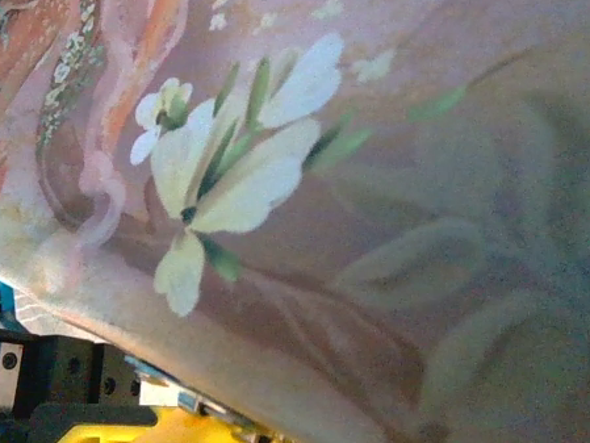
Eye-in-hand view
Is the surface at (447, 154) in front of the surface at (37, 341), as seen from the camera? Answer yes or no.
yes
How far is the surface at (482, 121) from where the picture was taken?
63 millimetres
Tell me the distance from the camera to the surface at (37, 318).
545 millimetres
